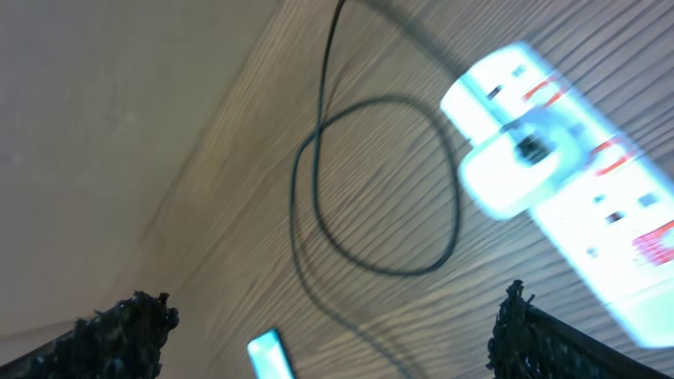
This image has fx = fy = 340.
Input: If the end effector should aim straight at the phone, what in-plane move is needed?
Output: Left 9.3 cm, then down 31.4 cm.
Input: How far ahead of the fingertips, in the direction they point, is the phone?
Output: About 25.3 cm.
